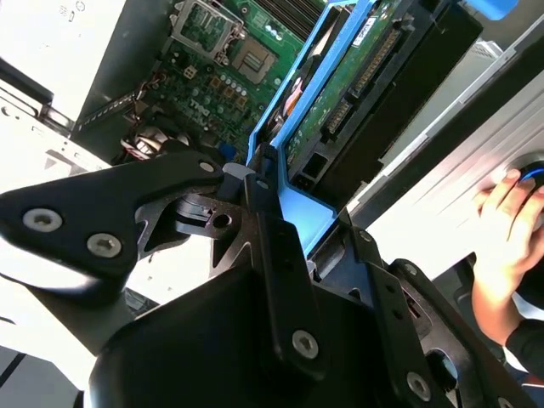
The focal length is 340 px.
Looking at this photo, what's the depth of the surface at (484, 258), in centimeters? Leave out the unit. 49.5
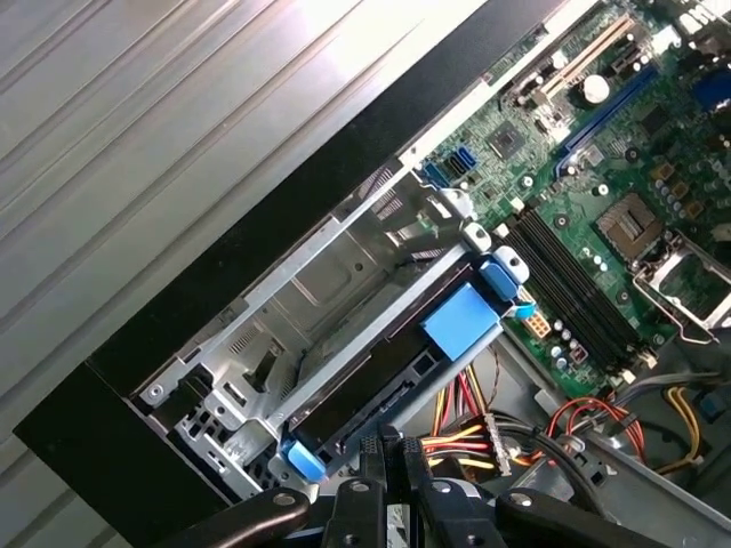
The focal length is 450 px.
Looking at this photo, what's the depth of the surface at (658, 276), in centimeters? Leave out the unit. 32.8
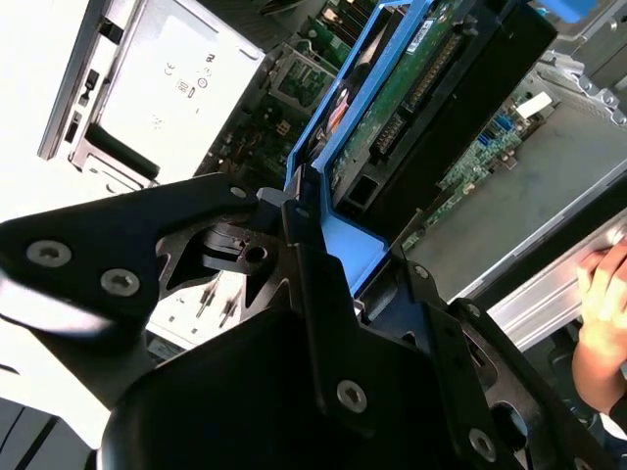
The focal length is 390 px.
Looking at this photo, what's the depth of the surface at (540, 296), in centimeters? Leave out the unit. 52.7
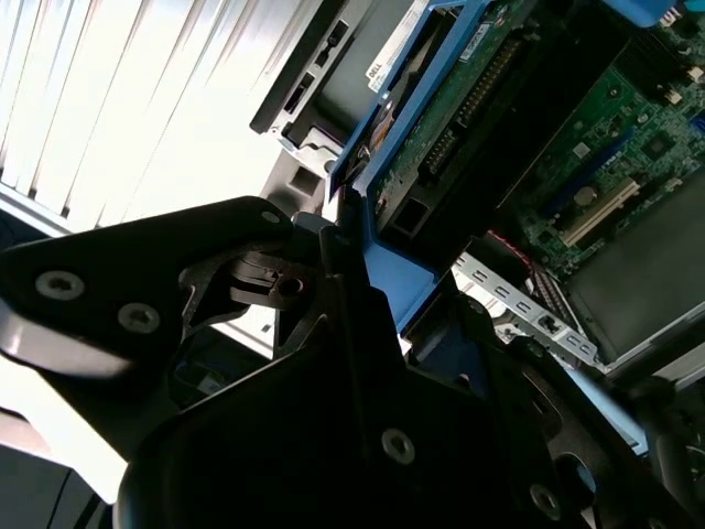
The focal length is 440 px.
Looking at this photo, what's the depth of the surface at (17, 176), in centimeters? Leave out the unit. 49.5
